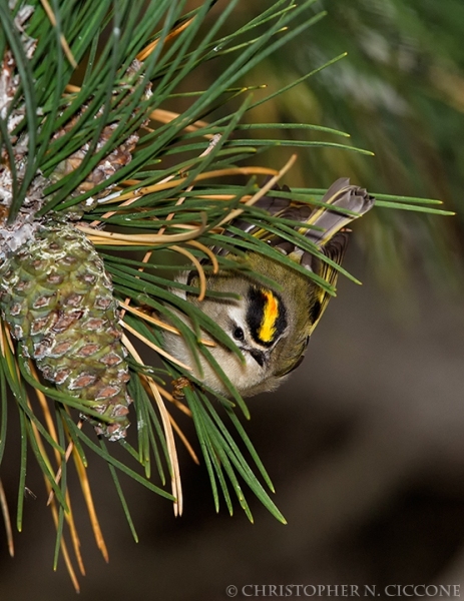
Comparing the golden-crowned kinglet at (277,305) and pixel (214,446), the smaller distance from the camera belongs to pixel (214,446).
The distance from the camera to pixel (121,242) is 26.6cm.
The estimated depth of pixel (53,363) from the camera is 25.3cm.
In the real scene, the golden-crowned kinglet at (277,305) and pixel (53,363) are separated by 12.7cm, point to point.
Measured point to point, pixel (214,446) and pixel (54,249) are 6.3cm apart.
